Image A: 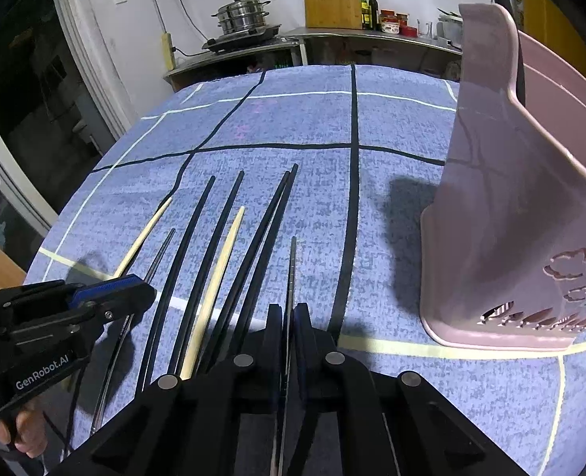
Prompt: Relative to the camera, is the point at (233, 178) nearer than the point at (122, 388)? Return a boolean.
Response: False

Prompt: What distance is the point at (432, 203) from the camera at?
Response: Its depth is about 147 millimeters.

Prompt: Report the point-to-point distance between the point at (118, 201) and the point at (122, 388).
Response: My estimate is 195 millimeters.

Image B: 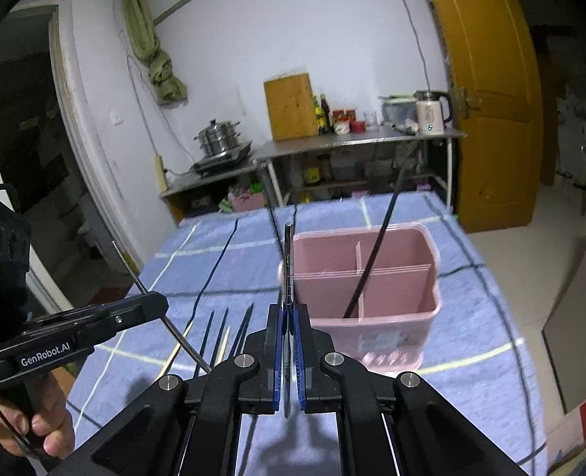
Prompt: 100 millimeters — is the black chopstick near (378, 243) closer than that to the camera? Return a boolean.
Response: False

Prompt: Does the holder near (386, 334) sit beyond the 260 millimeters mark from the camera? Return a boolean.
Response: False

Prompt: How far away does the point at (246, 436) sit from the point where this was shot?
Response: Maybe 204 millimeters.

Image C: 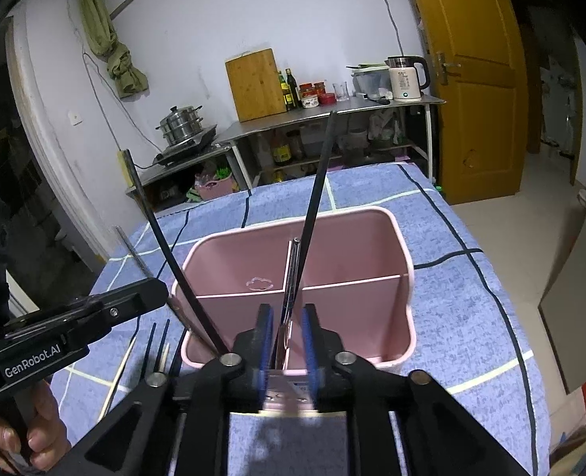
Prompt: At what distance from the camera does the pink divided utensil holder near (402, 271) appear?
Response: Maybe 126 millimeters.

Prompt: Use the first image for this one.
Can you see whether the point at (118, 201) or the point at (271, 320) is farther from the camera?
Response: I'd go with the point at (118, 201).

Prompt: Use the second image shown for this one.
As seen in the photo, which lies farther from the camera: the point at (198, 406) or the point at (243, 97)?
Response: The point at (243, 97).

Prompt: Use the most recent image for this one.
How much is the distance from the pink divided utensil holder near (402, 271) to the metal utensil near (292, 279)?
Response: Close to 63 millimeters.

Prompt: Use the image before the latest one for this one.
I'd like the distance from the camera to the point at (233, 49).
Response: Maybe 1274 millimeters.

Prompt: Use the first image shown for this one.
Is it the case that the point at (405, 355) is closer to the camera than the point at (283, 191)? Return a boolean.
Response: True

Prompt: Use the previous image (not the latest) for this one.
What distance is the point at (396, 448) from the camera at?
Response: Roughly 47 millimeters from the viewpoint.

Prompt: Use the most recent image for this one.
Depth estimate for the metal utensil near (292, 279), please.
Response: Maybe 138 millimeters.

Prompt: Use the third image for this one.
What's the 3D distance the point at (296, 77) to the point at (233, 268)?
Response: The distance is about 1488 millimeters.

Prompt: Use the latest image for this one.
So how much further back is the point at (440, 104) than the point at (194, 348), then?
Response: 840 millimeters behind.

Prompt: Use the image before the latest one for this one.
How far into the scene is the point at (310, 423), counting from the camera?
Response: It's 208 millimeters away.

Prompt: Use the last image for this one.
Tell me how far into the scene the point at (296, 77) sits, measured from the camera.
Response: Its depth is about 1280 millimeters.

